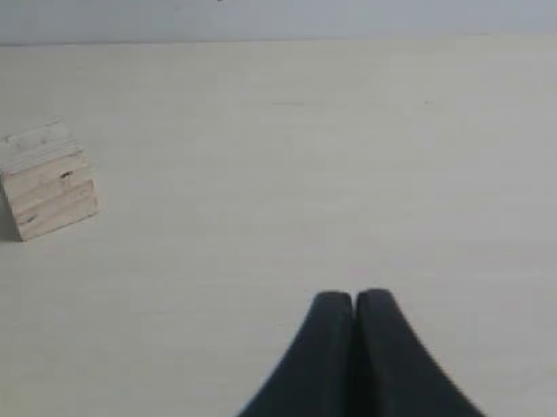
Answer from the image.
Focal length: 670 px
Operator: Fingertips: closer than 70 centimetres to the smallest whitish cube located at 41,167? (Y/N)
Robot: Y
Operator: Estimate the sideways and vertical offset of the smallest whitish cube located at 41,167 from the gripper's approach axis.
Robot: left: 18.4 centimetres, down: 7.8 centimetres
